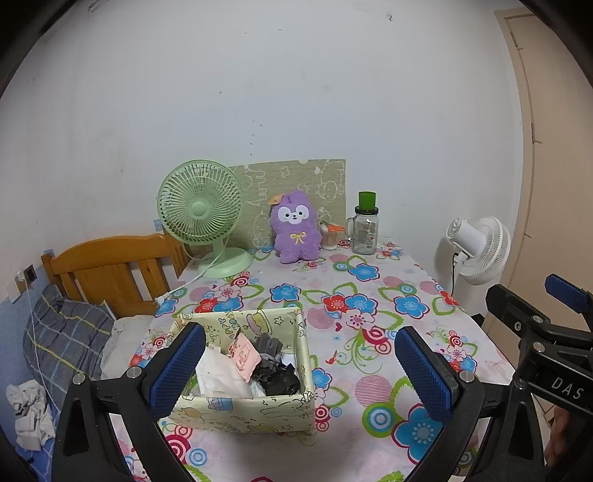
Kindly provide the distance between the surface at (448, 386) and the surface at (254, 323).
=> About 30.2 cm
Given the surface at (479, 297) and the surface at (254, 323), return the one farther from the camera.
=> The surface at (479, 297)
At what distance from the camera does the surface at (448, 386) appear?
=> About 5.7 cm
What depth would a depth sensor at the camera report for the surface at (435, 228)?
=> About 83.7 cm
Depth order question: does the surface at (336, 217) come after the surface at (404, 272) going away from the camera?
=> Yes
